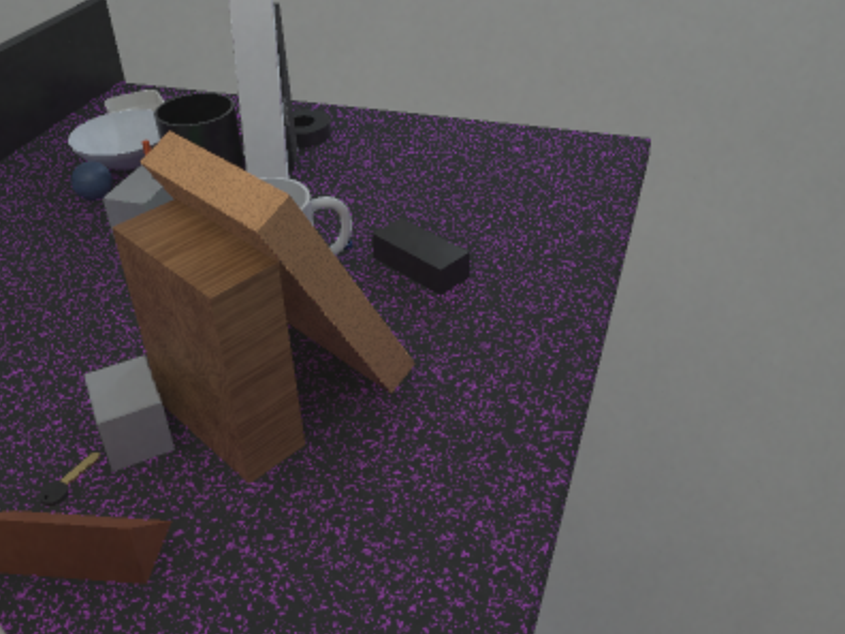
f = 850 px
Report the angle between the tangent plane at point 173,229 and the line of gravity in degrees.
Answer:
90 degrees.
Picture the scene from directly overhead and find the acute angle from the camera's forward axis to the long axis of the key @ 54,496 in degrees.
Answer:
31 degrees.
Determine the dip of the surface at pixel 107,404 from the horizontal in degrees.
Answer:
0 degrees.
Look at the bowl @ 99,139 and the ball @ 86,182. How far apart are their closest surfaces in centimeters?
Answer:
0.9 cm.
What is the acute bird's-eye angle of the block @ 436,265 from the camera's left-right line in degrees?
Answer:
45 degrees.
